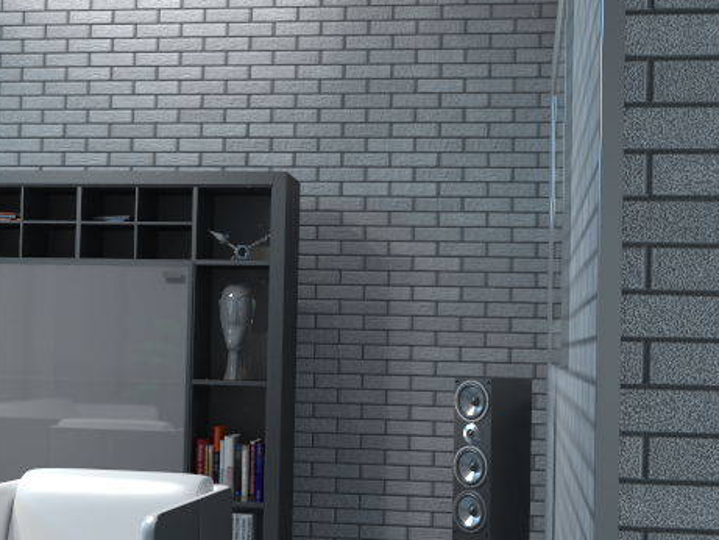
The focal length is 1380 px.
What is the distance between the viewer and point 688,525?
210 centimetres

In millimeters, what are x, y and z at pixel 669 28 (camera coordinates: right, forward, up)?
(475, 2147, 369)

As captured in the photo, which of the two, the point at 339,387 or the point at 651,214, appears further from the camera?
the point at 339,387

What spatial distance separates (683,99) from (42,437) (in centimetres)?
466

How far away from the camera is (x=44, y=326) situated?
6.28 meters

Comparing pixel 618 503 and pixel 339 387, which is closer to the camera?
pixel 618 503

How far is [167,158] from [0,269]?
1.04m

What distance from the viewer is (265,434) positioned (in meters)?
6.14

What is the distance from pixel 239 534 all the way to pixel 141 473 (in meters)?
1.68

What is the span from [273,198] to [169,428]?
113 cm

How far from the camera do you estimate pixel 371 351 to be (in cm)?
669

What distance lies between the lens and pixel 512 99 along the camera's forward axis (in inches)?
263

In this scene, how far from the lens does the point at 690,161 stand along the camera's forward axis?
83.9 inches

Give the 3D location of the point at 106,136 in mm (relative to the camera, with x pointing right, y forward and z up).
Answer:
(-1269, 6908, 669)

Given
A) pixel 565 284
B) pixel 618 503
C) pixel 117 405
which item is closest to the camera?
pixel 618 503

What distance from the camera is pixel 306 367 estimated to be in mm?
6720

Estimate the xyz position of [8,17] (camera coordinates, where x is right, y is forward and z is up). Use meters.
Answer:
(-1.79, 7.01, 1.28)

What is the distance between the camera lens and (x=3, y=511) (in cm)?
448

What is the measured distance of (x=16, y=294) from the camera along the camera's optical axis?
6301 mm

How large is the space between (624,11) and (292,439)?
14.8 ft

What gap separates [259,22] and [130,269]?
4.81ft

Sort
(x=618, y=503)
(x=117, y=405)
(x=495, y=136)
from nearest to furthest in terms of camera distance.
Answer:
(x=618, y=503) < (x=117, y=405) < (x=495, y=136)

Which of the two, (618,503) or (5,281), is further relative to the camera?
(5,281)
